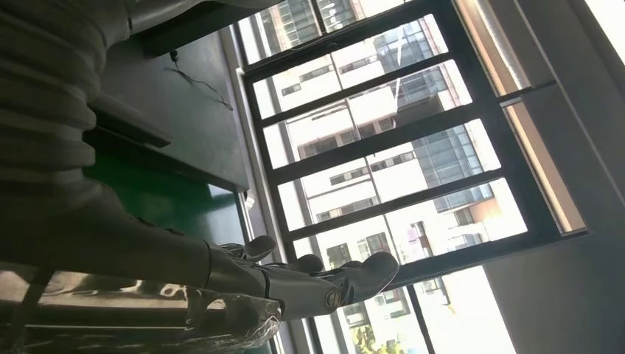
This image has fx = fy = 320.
> Under 5 ft from the camera, the spot at pixel (x=438, y=203)?
A: Yes
B: No
B
> Under 6 ft from the camera, the spot at pixel (x=311, y=237)?
A: No
B: Yes
A
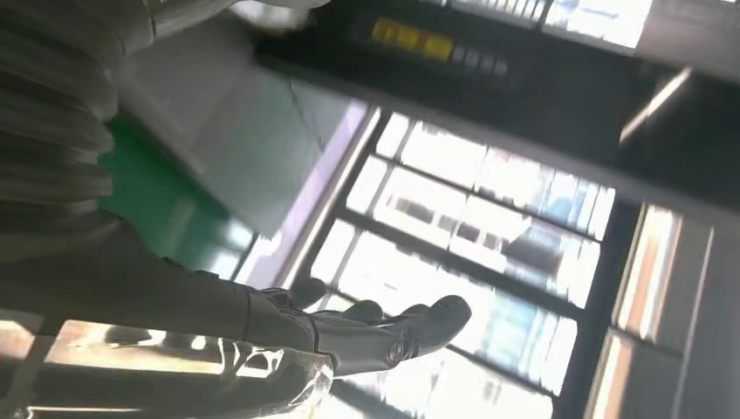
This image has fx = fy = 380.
> Under 1.7 ft from the camera, the spot at pixel (x=332, y=105)?
A: No
B: Yes
A
> Under 20 ft from the camera, the spot at pixel (x=457, y=251)?
A: Yes
B: No
A
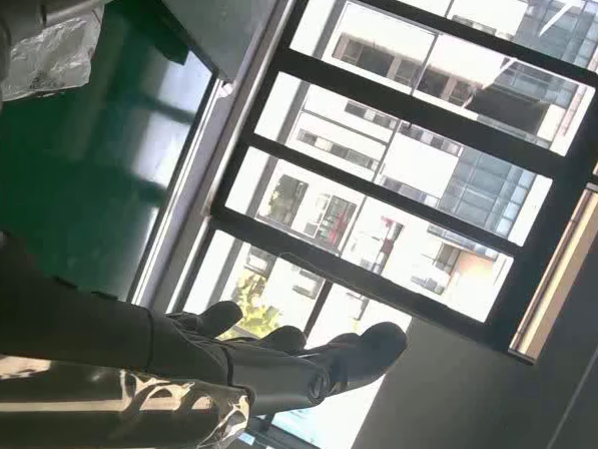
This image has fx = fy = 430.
> Under 6 ft from the camera, the spot at pixel (x=555, y=239)?
A: No
B: Yes
A
> Under 6 ft from the camera, the spot at pixel (x=337, y=253)?
A: No
B: Yes
A
